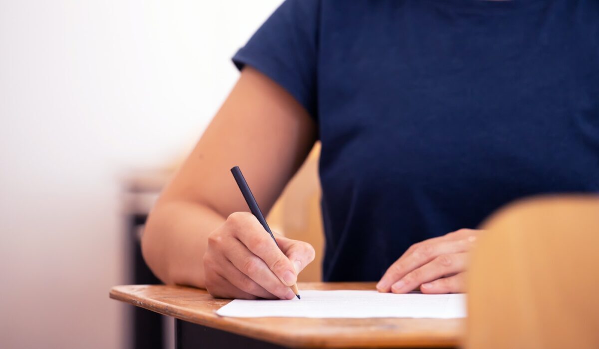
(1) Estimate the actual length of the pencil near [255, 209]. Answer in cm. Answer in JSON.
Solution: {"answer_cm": 17.6}
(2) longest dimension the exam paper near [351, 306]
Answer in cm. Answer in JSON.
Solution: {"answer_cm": 25.7}
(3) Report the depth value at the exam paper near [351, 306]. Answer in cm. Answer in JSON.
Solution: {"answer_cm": 98.0}
